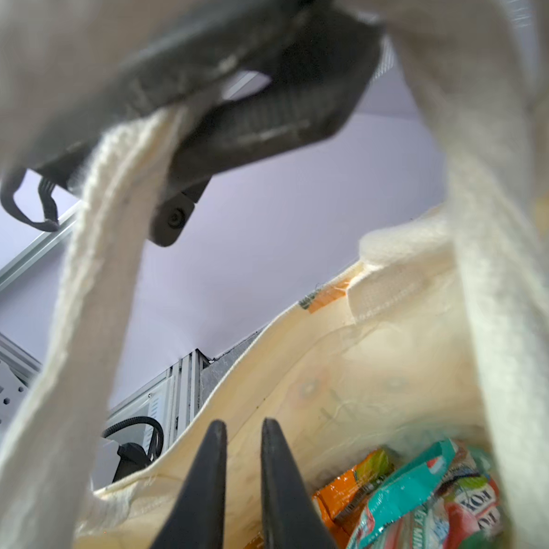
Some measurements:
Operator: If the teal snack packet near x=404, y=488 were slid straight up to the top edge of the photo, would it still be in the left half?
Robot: no
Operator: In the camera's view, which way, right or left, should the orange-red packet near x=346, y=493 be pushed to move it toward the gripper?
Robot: left
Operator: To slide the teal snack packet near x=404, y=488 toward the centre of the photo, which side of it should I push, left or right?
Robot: right
